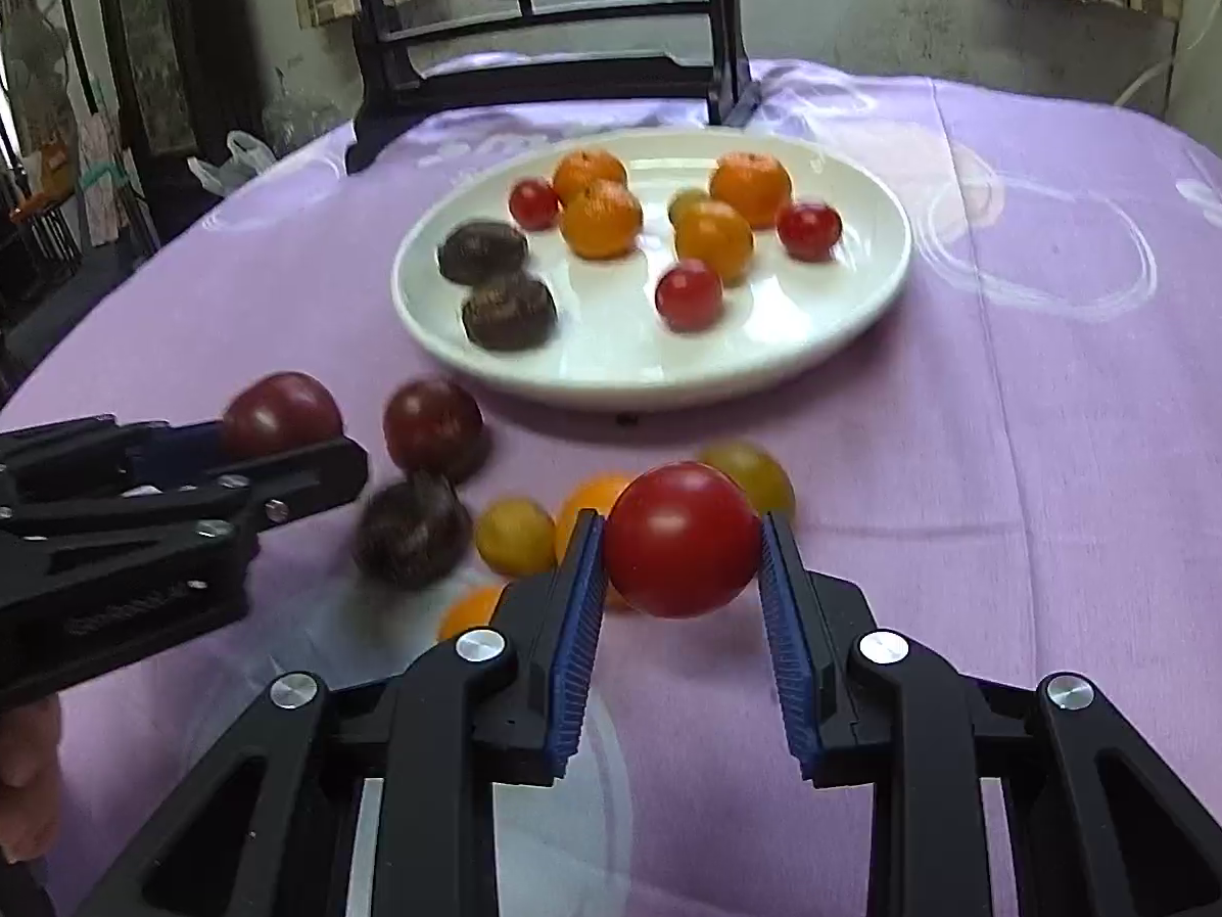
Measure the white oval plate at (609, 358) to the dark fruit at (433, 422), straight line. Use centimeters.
8.3
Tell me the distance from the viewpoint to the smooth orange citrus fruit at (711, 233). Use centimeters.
28.4
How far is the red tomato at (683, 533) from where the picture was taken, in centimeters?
10.7
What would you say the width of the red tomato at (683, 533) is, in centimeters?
2.9
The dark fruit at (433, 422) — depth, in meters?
0.209
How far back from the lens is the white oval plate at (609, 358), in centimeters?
26.5
